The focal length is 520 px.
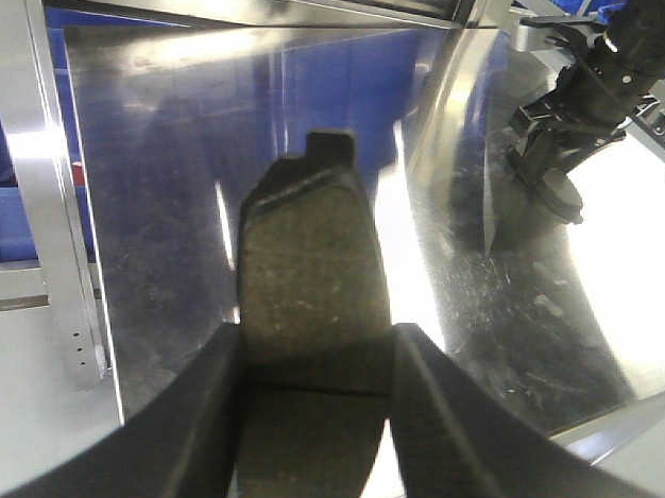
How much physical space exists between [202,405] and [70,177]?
673 mm

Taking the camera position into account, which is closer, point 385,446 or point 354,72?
point 385,446

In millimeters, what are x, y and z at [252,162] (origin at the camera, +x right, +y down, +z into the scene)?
(-71, -76, 457)

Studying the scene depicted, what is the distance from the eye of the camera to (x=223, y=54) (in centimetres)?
57.6

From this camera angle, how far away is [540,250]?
0.459 meters

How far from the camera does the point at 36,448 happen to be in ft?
3.082

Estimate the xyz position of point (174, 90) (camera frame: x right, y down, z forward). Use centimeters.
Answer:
(-15.5, -15.6, 50.8)

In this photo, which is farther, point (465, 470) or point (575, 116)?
point (575, 116)

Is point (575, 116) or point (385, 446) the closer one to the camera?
point (385, 446)

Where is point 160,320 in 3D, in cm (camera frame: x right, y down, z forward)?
(-10.8, 4.5, 33.2)

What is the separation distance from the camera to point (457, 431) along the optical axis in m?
0.075

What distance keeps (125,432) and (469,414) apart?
0.051 meters

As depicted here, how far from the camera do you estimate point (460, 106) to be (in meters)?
0.607

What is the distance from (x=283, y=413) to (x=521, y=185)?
46.3cm

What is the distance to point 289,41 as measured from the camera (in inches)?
24.86

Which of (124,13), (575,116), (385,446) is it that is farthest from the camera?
(124,13)

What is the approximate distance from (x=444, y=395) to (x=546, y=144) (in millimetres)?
472

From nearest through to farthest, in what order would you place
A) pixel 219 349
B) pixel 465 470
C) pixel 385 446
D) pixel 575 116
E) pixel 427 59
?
pixel 465 470
pixel 219 349
pixel 385 446
pixel 575 116
pixel 427 59

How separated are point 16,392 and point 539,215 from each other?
960 mm

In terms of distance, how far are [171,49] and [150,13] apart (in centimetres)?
6.1

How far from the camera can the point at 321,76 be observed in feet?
1.932

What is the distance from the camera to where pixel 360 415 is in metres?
0.113

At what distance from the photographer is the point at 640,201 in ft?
1.781
